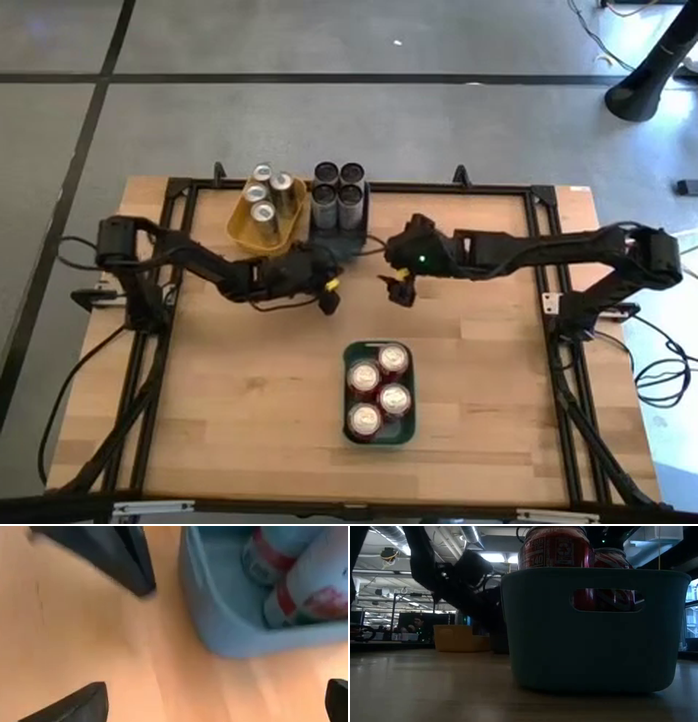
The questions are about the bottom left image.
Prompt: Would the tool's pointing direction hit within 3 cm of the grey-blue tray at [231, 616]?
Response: Yes.

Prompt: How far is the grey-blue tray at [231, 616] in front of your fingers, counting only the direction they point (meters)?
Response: 0.101

